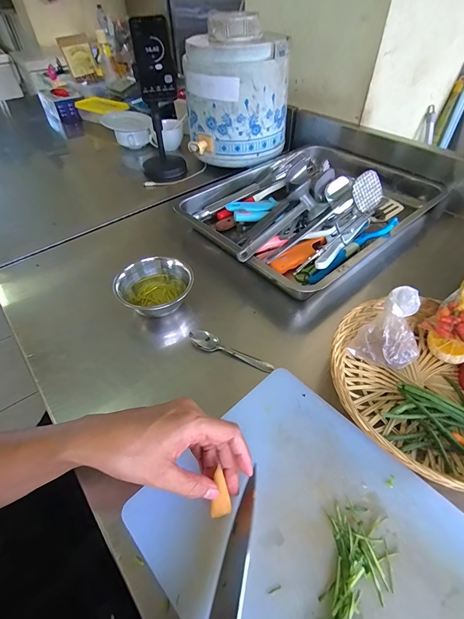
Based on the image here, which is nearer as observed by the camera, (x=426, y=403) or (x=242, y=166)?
(x=426, y=403)

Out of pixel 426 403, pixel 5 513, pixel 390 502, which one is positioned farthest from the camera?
pixel 5 513

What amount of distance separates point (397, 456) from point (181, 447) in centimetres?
20.1

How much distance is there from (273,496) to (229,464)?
2.09 inches

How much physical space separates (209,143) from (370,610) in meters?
0.801

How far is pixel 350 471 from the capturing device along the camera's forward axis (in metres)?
0.305

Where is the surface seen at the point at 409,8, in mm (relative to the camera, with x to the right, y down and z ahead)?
(350, -593, 611)

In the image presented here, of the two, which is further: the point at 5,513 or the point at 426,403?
the point at 5,513

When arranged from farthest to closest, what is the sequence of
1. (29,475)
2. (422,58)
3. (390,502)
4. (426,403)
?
1. (422,58)
2. (426,403)
3. (390,502)
4. (29,475)

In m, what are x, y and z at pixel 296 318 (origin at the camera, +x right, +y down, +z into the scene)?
(0.102, 0.014, 0.491)

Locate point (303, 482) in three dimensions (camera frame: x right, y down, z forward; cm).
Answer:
(6.9, 16.8, 30.1)

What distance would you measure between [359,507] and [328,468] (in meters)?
0.039

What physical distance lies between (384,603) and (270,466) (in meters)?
0.128

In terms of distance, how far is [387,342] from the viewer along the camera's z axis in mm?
363

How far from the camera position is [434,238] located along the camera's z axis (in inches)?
30.98

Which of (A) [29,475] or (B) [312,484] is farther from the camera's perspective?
(B) [312,484]

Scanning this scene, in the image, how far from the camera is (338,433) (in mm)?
331

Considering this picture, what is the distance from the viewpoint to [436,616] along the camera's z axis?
23.7 cm

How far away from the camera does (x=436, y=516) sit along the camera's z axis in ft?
0.902

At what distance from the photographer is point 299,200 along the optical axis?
21.51 inches

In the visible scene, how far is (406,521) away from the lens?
0.275 m

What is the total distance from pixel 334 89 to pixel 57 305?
220.3cm

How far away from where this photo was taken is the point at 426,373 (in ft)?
1.240
